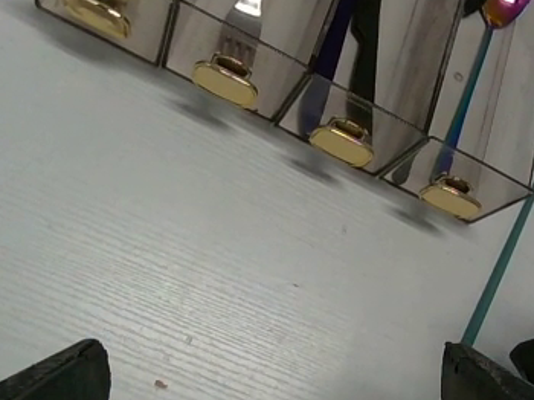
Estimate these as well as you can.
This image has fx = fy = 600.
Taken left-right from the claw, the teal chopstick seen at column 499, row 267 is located 15 cm right.
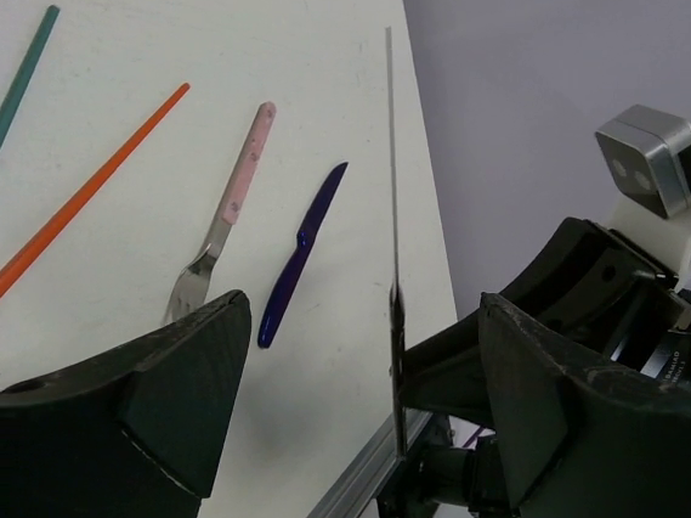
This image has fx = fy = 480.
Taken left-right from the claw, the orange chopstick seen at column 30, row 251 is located 16 cm left.
